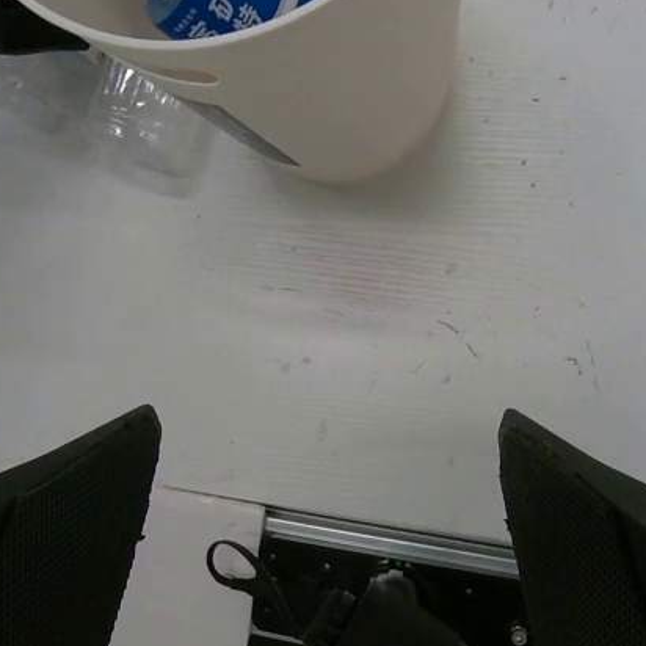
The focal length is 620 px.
- L/R of the blue-labelled bottle w.r.t. gripper: Left.
- remaining fingertip advance to the blue-labelled bottle: 21.9 cm.
